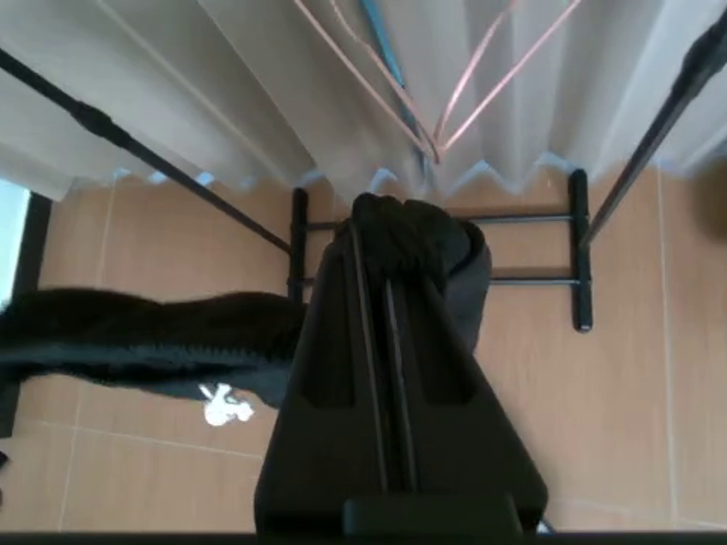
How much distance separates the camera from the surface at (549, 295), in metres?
About 1.269 m.
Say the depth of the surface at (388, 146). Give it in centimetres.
About 119.4 cm.
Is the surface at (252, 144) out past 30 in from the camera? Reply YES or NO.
YES.
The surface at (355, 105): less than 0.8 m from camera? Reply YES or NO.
NO.
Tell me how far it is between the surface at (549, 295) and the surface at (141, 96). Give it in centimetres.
About 107.1 cm.
